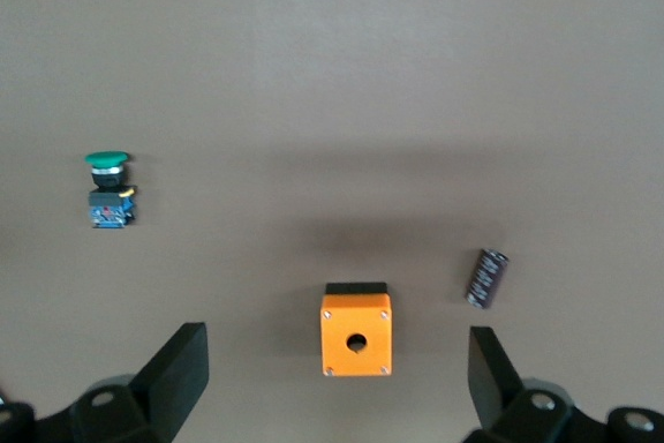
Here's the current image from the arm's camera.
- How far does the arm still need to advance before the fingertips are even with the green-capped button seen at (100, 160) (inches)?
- 11.8 in more.
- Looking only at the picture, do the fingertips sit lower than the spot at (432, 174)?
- Yes.
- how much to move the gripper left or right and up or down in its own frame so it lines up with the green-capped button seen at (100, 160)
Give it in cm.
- Shift 26.4 cm left and 4.0 cm up.
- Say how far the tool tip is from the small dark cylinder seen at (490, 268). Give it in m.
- Looks like 0.364 m.
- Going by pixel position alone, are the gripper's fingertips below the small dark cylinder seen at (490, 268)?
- Yes.
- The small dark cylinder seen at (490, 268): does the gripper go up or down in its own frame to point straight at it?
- It's down.
